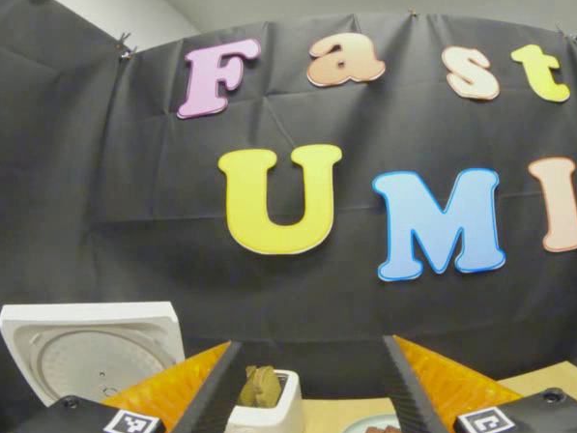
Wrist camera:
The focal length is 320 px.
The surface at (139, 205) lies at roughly 37.7 inches from the camera.
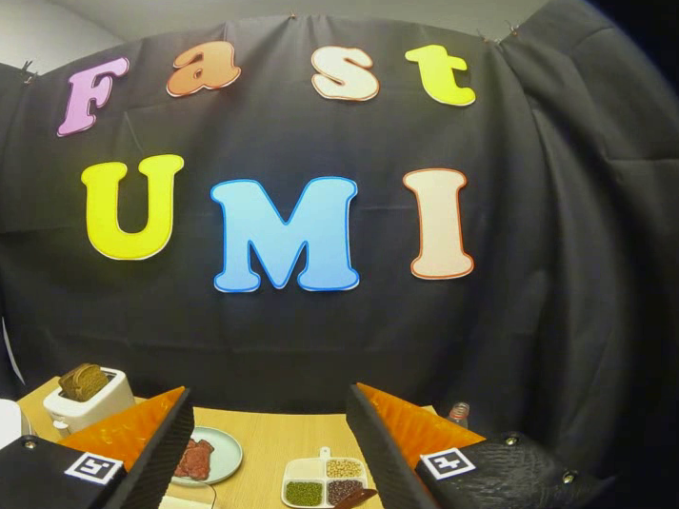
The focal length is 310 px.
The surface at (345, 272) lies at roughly 28.4 inches from the camera.
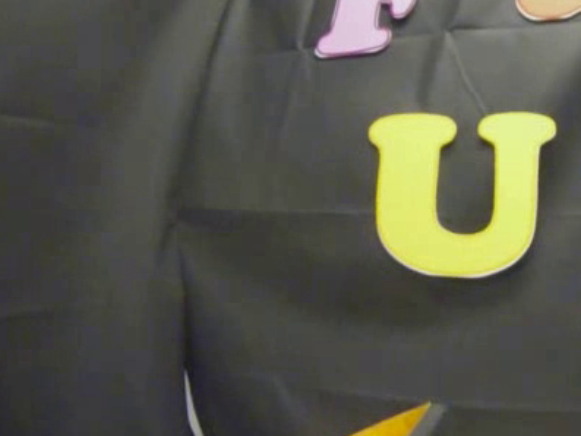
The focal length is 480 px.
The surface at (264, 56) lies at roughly 45.4 inches from the camera.
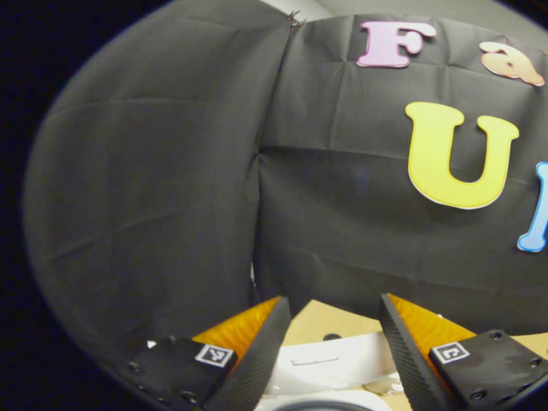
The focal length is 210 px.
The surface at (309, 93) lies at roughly 26.7 inches from the camera.
